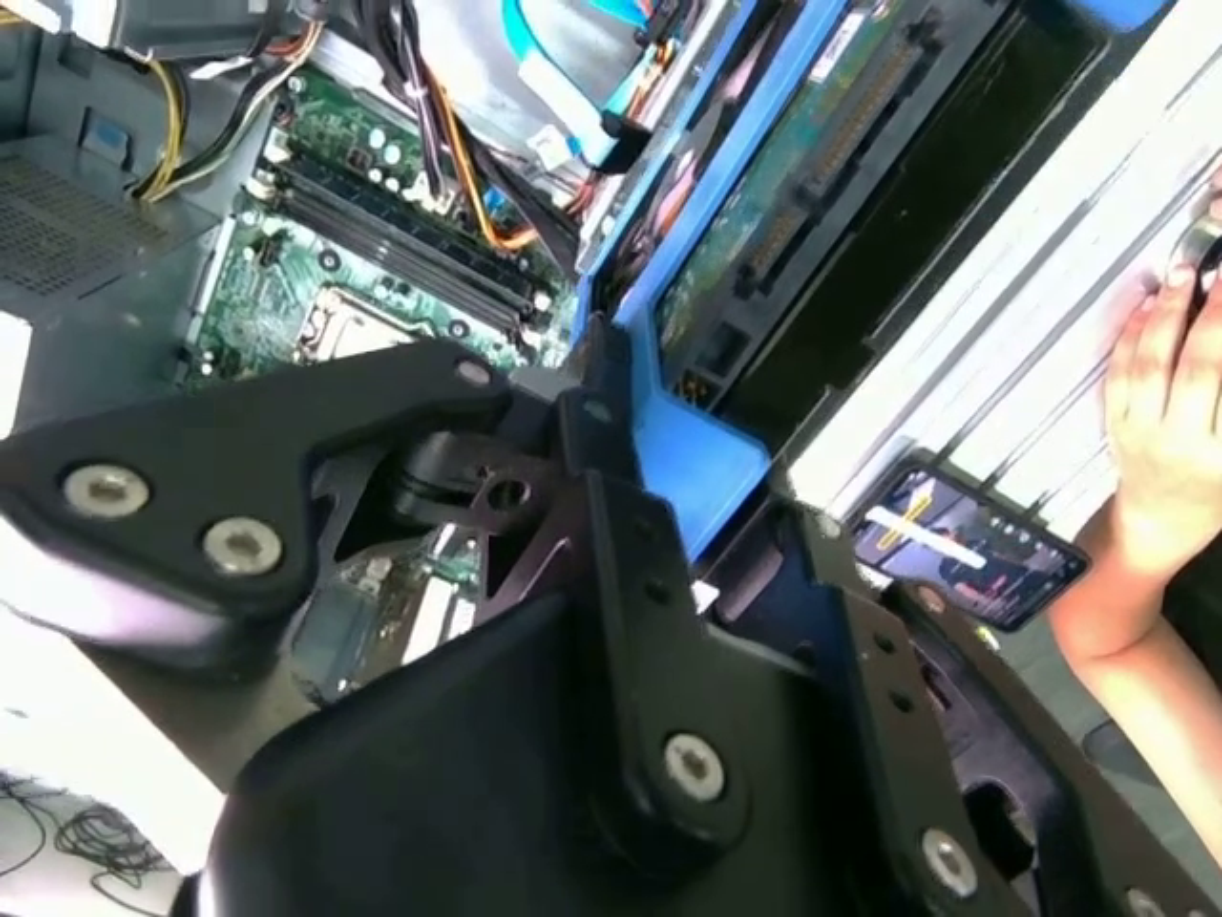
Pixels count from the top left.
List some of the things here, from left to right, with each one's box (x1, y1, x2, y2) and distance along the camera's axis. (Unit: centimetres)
- black cable: [53, 804, 170, 917]; 200.9 cm
- black cable: [170, 63, 288, 183]; 36.4 cm
- green computer motherboard: [185, 69, 575, 388]; 39.2 cm
- black ram module: [277, 157, 548, 332]; 36.6 cm
- black cable: [357, 0, 579, 273]; 29.0 cm
- blue flat cable: [502, 0, 617, 166]; 18.9 cm
- blue flat cable: [605, 52, 655, 115]; 31.2 cm
- black smartphone: [850, 458, 1090, 632]; 47.8 cm

